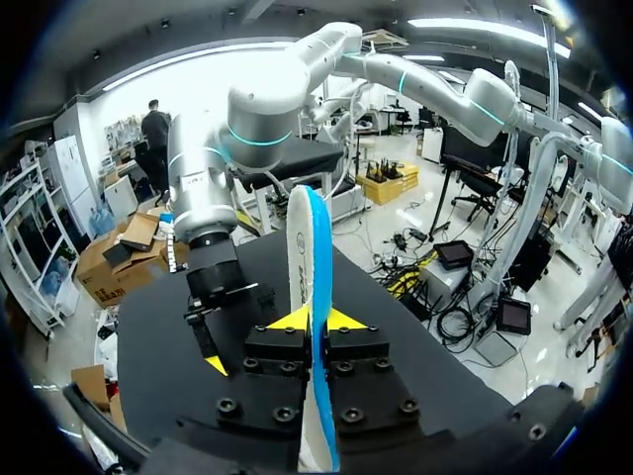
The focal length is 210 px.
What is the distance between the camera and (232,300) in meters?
0.242

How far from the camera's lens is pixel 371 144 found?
3.038 m

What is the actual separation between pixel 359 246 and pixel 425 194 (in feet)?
4.749

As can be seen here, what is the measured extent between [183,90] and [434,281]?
4.903m

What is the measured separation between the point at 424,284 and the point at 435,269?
0.347 feet

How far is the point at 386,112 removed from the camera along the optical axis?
5.354 metres

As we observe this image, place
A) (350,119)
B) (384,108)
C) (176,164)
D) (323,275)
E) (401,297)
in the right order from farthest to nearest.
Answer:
(384,108)
(350,119)
(401,297)
(176,164)
(323,275)

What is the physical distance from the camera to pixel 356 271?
1.607 ft

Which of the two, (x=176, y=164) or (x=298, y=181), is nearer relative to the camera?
(x=176, y=164)

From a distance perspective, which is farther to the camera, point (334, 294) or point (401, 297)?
point (401, 297)

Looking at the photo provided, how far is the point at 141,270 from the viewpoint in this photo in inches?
34.58

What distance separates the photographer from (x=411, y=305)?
3.663ft

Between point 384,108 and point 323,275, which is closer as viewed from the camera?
point 323,275

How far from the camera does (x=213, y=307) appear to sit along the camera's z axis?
0.238 m

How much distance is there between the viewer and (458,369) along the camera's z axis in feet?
0.864

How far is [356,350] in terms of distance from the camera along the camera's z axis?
0.074 meters

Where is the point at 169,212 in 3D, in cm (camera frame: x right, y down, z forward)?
(-99.5, -13.5, 113.7)

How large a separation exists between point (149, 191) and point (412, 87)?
4.282m

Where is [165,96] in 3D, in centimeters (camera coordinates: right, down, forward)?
(-306.3, -272.5, 265.3)

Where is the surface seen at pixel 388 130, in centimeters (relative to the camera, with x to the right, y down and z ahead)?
(216.5, -318.5, 570.5)

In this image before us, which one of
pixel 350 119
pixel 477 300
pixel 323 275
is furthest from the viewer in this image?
pixel 350 119

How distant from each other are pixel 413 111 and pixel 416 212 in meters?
5.477

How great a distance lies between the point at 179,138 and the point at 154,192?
3.892 meters
